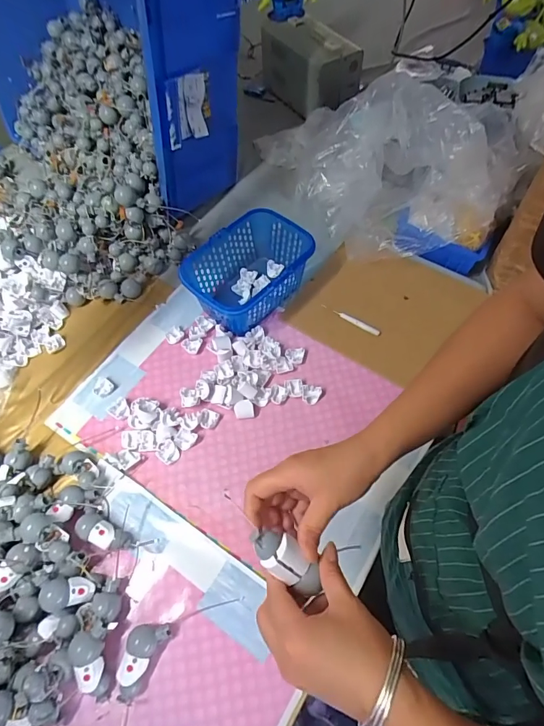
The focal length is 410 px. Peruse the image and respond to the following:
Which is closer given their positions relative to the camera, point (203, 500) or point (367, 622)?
point (367, 622)

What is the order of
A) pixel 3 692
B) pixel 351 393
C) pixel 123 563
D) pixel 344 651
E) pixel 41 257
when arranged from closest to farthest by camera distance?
1. pixel 344 651
2. pixel 3 692
3. pixel 123 563
4. pixel 351 393
5. pixel 41 257

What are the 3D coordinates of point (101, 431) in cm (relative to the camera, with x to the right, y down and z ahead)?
(-27.2, 11.0, 66.4)

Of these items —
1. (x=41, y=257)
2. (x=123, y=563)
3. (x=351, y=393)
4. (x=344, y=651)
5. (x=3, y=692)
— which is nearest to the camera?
(x=344, y=651)

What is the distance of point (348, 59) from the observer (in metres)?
0.961

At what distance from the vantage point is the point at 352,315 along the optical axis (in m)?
0.772

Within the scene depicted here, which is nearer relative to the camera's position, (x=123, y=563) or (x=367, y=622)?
(x=367, y=622)

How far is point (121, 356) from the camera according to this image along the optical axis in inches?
29.18

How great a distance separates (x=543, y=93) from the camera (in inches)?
30.42

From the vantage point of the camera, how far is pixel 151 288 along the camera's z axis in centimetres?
81.3

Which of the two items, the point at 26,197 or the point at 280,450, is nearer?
the point at 280,450

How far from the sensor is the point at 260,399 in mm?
690

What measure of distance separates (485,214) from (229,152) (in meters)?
0.530

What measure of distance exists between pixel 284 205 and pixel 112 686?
85.4 centimetres

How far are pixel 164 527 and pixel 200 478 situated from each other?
8.5 cm

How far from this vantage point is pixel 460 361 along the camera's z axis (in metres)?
0.368

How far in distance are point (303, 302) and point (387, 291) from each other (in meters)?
0.161

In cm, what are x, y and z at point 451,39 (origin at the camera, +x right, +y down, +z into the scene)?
(56.9, -102.3, 130.2)

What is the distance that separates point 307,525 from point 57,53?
1.059 meters

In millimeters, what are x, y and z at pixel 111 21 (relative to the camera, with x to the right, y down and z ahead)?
(-322, -684, 840)

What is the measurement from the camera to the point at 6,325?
2.449 ft

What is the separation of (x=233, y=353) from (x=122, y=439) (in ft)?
0.758

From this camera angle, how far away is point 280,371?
0.719 m
